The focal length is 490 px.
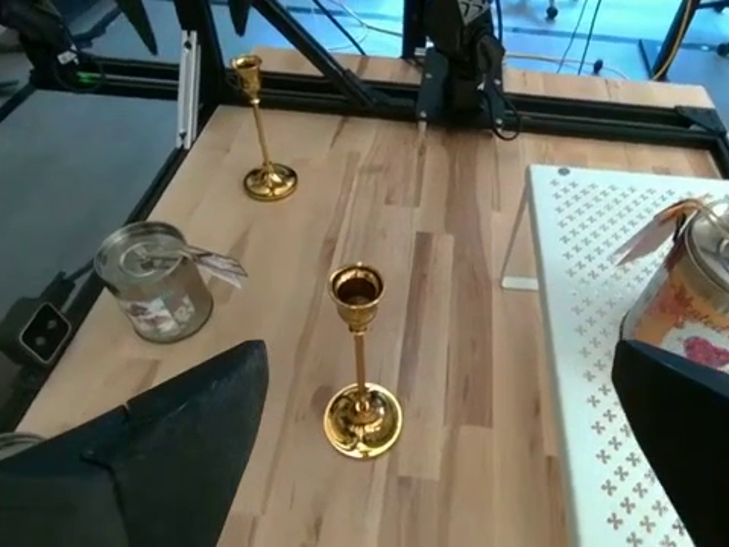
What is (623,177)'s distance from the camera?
0.40 meters

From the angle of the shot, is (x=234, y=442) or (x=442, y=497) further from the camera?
(x=442, y=497)

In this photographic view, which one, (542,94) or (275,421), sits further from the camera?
(542,94)

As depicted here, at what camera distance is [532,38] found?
2681 mm

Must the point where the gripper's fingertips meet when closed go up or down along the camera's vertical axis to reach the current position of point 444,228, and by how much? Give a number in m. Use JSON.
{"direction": "up", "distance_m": 0.072}

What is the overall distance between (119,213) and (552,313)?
72.05 inches

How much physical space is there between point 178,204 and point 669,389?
0.61 metres

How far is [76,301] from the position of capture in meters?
0.51

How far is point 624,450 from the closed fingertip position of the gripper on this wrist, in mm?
202

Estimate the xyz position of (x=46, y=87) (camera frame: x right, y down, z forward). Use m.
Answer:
(-0.481, -0.283, 0.780)

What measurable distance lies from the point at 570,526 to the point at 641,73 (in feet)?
9.29

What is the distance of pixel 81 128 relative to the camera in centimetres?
217.1

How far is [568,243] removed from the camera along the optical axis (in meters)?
0.35

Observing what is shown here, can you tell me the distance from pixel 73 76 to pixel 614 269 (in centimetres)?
81.1

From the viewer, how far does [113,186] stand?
192.6cm

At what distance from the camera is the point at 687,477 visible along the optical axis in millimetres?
80

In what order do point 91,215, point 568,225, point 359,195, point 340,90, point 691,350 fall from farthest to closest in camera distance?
point 91,215 → point 340,90 → point 359,195 → point 568,225 → point 691,350

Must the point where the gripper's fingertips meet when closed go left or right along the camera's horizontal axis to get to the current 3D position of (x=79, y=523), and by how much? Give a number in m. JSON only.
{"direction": "left", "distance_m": 0.050}

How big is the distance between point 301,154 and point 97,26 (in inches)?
108.82

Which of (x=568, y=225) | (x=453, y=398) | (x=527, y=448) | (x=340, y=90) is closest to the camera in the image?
(x=568, y=225)

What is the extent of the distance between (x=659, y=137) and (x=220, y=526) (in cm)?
77.7

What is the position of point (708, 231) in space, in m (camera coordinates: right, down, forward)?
(0.172, -0.021, 0.230)

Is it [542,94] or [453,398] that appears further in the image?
[542,94]

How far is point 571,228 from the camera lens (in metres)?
0.36

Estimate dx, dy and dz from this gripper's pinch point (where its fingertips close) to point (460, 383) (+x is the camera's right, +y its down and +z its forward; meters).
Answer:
(0.071, 0.084, 0.342)

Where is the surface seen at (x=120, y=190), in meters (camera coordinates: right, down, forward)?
(-0.906, -0.310, 1.906)

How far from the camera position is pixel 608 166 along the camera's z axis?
64.7 cm
